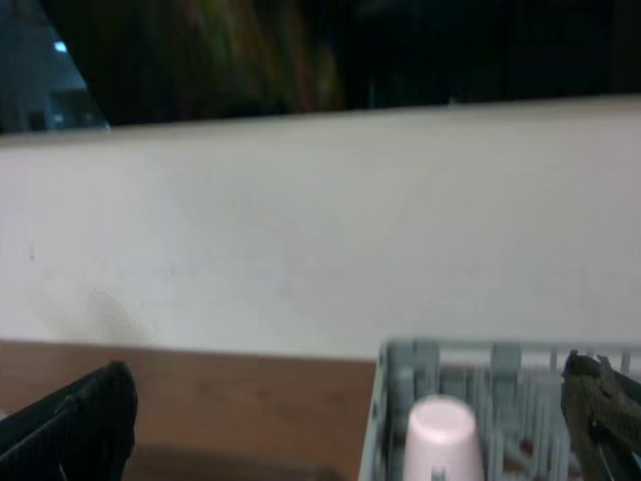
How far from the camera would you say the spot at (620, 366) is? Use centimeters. 48.3
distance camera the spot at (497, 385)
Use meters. 0.506
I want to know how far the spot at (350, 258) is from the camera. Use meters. 0.655
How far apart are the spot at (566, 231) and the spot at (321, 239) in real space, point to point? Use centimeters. 34.5
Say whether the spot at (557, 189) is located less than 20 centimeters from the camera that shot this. No
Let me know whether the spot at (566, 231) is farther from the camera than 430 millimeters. Yes
